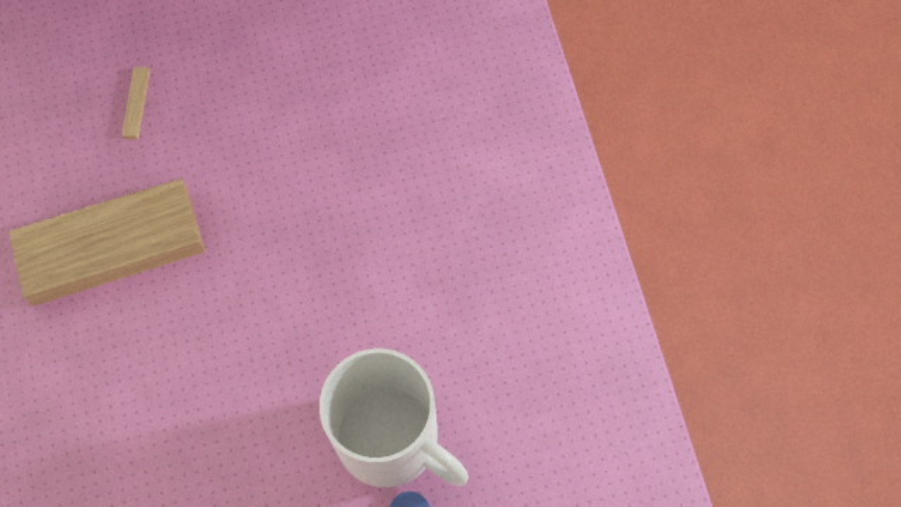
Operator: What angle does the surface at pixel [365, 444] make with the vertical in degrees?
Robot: 90
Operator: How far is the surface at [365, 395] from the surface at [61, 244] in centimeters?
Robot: 27.7
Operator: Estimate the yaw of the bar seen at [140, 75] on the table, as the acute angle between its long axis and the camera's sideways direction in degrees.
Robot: 87
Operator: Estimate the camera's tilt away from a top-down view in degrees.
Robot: 21
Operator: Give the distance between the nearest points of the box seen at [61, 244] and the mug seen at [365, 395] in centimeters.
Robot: 17.8
